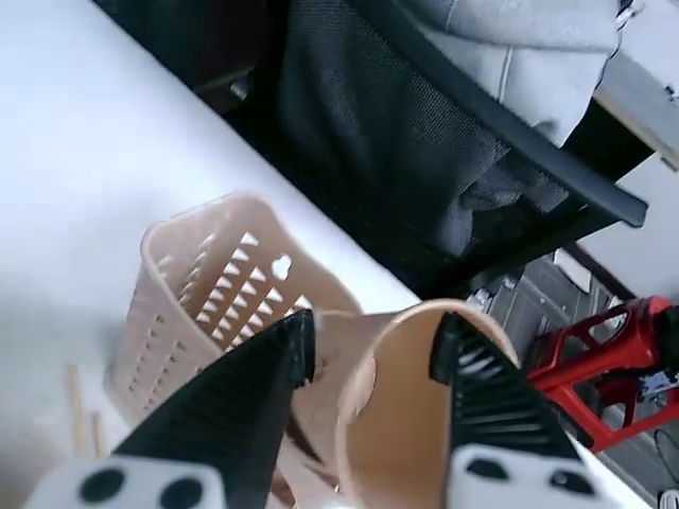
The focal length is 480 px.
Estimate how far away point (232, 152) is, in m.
0.49
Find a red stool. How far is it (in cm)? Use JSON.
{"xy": [632, 349], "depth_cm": 131.7}
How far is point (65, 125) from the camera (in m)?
0.42
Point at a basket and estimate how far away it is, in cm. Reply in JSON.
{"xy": [223, 273], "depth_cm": 30.2}
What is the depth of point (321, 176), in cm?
67.4
